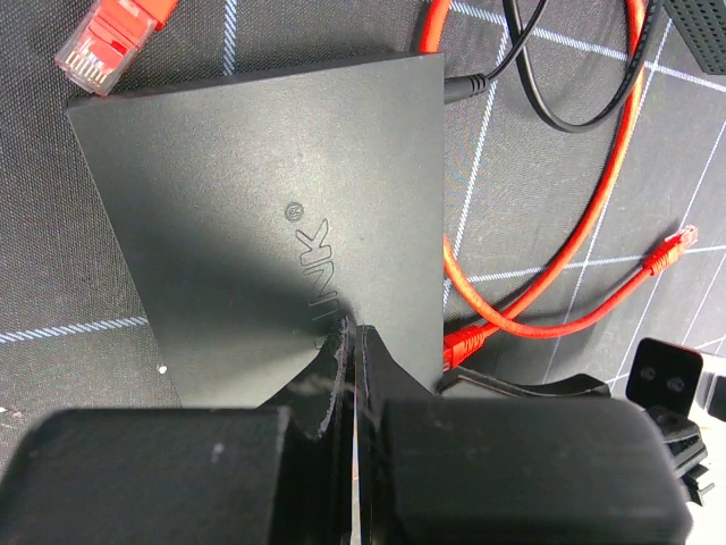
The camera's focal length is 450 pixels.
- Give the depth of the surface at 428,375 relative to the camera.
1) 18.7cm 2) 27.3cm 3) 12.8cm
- 1) 18.7cm
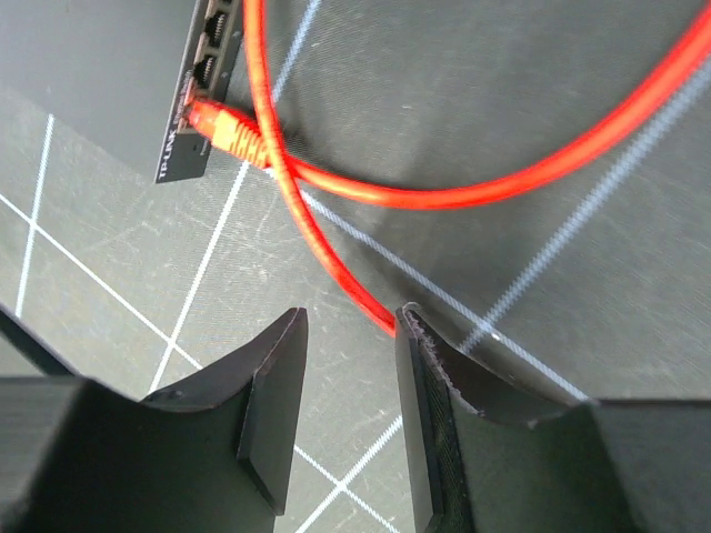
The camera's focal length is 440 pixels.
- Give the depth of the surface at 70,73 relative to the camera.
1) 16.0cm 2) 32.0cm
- 1) 16.0cm
